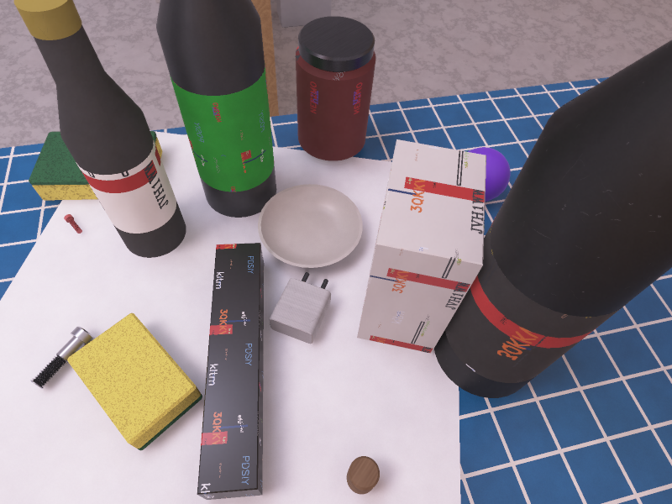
Which is the far one, the sponge near (134, 381) or pixel (310, 216)? Answer in a sentence. Answer: Of the sponge near (134, 381) and pixel (310, 216), the more remote from the camera is pixel (310, 216).
Compute the norm of the vector from the box near (234, 377) to the jar near (333, 86). A rough figure will do. Answer in a sentence. Answer: The real-world distance between the box near (234, 377) and the jar near (333, 86) is approximately 11 inches.
Need the closer of the box near (234, 377) and the jar near (333, 86) to the camera. Answer in a sentence. Answer: For the box near (234, 377) versus the jar near (333, 86), closer to the camera is the box.
farther from camera: the plug near (301, 309) than pixel (376, 249)? Yes or no? Answer: Yes.
Please tell me the depth of pixel (241, 412) as seen from the camera. A rough figure will do. Answer in a sentence. Answer: From the lens, pixel (241, 412) is about 13 inches away.
Where along the depth axis is pixel (588, 453), counting from the camera? A rough figure will do. Answer in a sentence. Answer: Seen from the camera, pixel (588, 453) lies at a depth of 14 inches.
